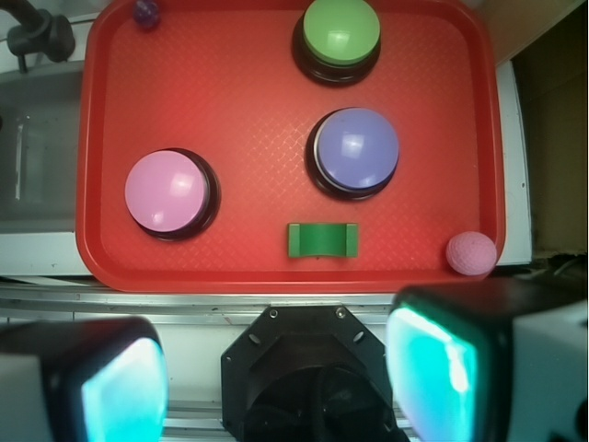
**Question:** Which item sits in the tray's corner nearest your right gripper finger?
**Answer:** A small pink textured ball is in that corner of the tray.

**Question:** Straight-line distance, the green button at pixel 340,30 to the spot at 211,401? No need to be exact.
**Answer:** 0.37 metres

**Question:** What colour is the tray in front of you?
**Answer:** Red.

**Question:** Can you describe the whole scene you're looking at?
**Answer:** I'm looking down at a tray holding three round dome-topped buttons with black bases, a small green block with a curved cut-out, and a couple of small balls. Part of a grey sink is visible to the left, and my two gripper fingers, glowing cyan, show at the bottom of the view.

